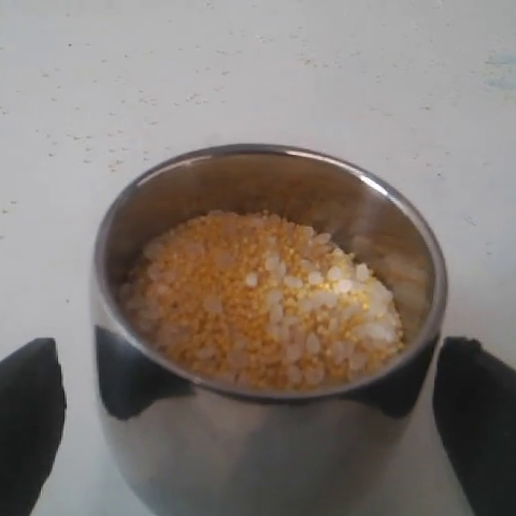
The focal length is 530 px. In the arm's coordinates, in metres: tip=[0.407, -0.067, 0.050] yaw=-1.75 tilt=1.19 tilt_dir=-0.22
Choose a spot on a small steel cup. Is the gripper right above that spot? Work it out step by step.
Small steel cup: at (203, 446)
Going straight down, the gripper lands at: (251, 375)
Gap right in the image: about -0.011 m
Gap up in the image: about -0.025 m
Image right, in the arm's axes = (cos(yaw), sin(yaw)) = (cos(-1.75), sin(-1.75)) = (-0.178, -0.984)
Image up, in the arm's axes = (-sin(yaw), cos(yaw)) = (0.984, -0.178)
Move = gap right * image right + gap up * image up = -0.011 * (-0.178, -0.984) + (-0.025) * (0.984, -0.178) = (-0.023, 0.015) m
New position = tip + move = (0.407, -0.067) + (-0.023, 0.015) = (0.384, -0.052) m
Length of the move = sqrt((-0.023)^2 + 0.015^2) = 0.027 m
Lined up (within 0.02 m)? 0.027 >= 0.02, so no
